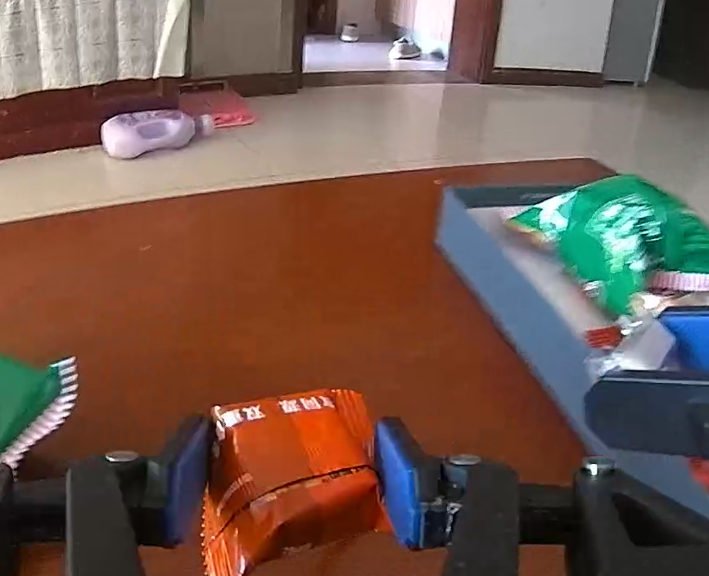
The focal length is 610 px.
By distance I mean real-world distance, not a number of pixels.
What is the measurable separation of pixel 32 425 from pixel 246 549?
0.412 feet

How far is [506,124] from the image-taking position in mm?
2193

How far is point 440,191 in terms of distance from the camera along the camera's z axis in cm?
48.1

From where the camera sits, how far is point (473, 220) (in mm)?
352

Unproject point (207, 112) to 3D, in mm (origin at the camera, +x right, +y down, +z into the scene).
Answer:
(-469, -572, 1867)

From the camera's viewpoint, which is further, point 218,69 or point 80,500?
point 218,69

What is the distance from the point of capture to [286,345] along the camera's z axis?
1.005 ft

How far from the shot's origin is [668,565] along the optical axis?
0.068 m

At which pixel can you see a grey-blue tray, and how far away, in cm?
(501, 273), 32.7 cm

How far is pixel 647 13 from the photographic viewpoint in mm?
2941

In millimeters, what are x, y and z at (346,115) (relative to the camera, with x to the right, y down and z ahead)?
(-21, -611, 2094)

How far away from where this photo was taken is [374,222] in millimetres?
427

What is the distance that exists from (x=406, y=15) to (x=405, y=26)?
2.79 inches

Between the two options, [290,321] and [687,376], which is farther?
[290,321]

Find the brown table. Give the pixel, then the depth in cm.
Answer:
(213,282), 34.6 cm

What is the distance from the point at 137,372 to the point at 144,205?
7.17 inches

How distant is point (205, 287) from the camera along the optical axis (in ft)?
1.117

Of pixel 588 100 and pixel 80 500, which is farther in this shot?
pixel 588 100

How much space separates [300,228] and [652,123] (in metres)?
2.671

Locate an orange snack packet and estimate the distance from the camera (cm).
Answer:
[286,461], 12.1 cm
